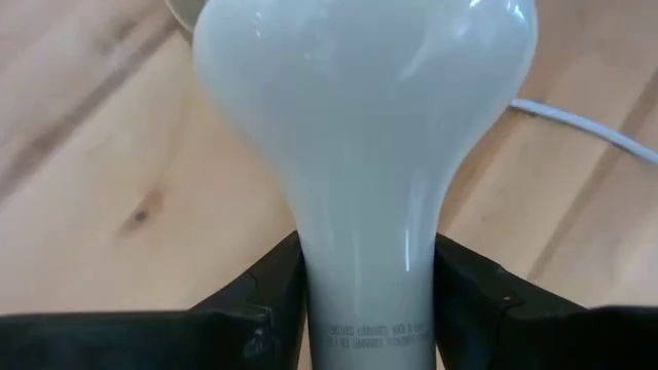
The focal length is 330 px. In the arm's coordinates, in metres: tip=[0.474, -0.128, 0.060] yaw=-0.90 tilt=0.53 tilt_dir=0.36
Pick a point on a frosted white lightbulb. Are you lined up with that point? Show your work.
Frosted white lightbulb: pixel (364, 86)
Where the gripper would land: (362, 246)
Gap right in the picture ≈ -0.010 m
Gap up in the picture ≈ 0.035 m
Picture right, in the arm's axes = (cos(yaw), sin(yaw)) = (cos(-0.90), sin(-0.90)) = (0.622, -0.783)
Picture up, in the arm's axes = (-sin(yaw), cos(yaw)) = (0.783, 0.622)
Move = gap right × picture right + gap up × picture up = -0.010 × (0.622, -0.783) + 0.035 × (0.783, 0.622) = (0.021, 0.030) m
Goal = tip + move = (0.474, -0.128) + (0.021, 0.030) = (0.495, -0.098) m
Length of the move = √(0.021² + 0.030²) = 0.037 m
Lined up (within 0.02 m)? 0.037 ≥ 0.02, so no
